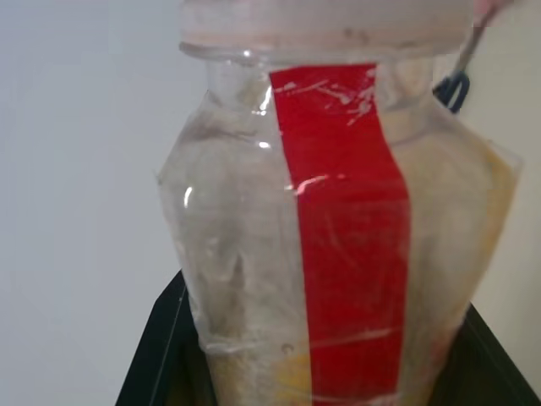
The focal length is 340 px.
- Point (454,93) is further than point (210,362) by how much? Report lengths in millimeters. Answer in a sentence.
- My estimate is 358 mm.
- What is the direct line distance between point (227,392) and point (210,362)? Report lengths in millimeters. Tell me briefly.
- Best guess: 7 mm.
- I want to know how far point (219,363) is from point (155,304). Report lengths in millimeters. Tell me briefly.
- Close to 18 mm.
- What's the distance to point (227,392) from the camera position? Report lengths in millimeters. Answer in a sentence.
- It's 66 mm away.
- Distance of point (219,363) from the lens? Report lengths in millimeters. Tell me briefly.
- Approximately 65 mm.
- What's the depth to point (242,373)? Report lengths in millimeters. Tell me briefly.
- Close to 65 mm.
